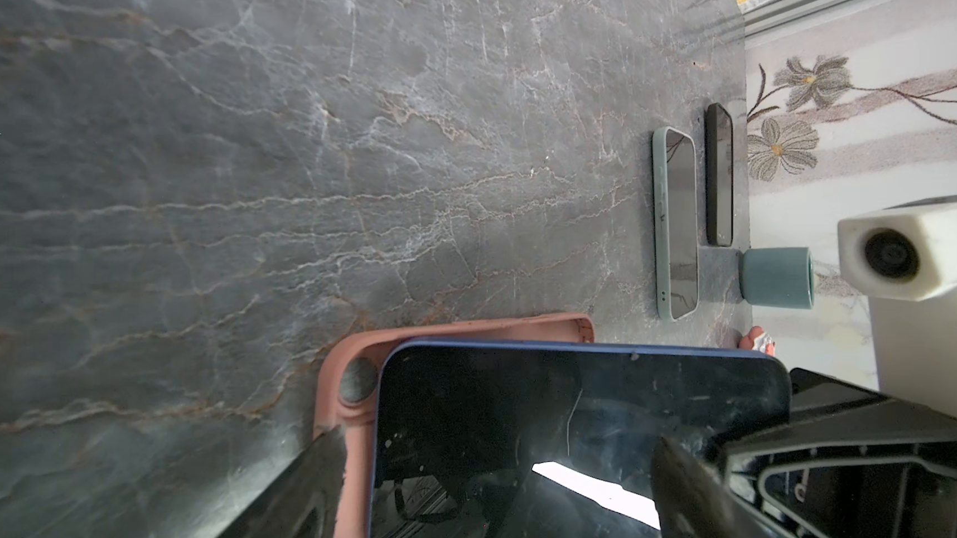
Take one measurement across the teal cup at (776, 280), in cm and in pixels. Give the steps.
True size ≈ 7.2 cm
Edge pixels: (776, 248), (776, 306)
Size in pixels = 306 − 248 = 58 px
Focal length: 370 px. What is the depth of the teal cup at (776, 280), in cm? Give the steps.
Distance = focal length × true size ÷ size in pixels = 370 × 7.2 ÷ 58 = 45.9 cm
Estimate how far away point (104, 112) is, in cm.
8.4
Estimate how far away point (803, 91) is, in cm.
61.6
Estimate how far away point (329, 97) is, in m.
0.120
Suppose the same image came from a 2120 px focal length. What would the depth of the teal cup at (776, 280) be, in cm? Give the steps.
Distance = focal length × true size ÷ size in pixels = 2120 × 7.2 ÷ 58 = 263.2 cm
